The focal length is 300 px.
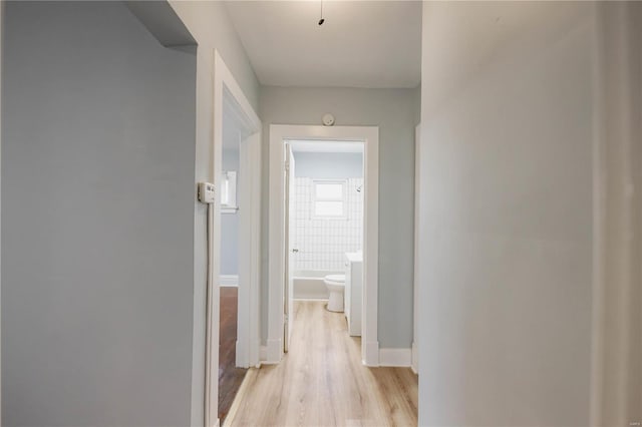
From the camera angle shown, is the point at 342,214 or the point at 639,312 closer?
the point at 639,312

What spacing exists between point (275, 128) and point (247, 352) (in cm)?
188

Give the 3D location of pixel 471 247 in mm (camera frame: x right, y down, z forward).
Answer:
(442, 98, 888)

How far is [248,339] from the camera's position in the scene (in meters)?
2.47

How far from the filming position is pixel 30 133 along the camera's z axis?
1295 mm

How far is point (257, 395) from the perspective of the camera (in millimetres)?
2105

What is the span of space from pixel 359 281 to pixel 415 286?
0.84 meters

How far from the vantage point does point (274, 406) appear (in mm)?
1986

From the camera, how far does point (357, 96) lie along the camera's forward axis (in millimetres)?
2637

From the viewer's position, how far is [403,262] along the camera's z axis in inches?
103

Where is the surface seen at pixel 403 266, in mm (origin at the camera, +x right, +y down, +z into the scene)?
(712, 453, 2607)

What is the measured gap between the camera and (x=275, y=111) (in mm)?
2611

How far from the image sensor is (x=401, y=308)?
2.61 m

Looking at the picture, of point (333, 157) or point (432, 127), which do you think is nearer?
point (432, 127)

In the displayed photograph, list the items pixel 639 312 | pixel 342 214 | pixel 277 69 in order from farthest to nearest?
pixel 342 214 → pixel 277 69 → pixel 639 312

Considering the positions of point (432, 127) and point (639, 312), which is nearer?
point (639, 312)

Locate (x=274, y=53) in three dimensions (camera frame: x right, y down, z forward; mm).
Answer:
(-326, -1118, 2117)

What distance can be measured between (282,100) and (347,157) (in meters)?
2.76

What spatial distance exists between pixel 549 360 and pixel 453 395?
490mm

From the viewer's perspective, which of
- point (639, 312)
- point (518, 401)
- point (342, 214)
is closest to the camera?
point (639, 312)

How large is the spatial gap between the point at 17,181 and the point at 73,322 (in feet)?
2.13

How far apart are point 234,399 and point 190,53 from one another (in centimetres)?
207

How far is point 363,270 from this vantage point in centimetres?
266
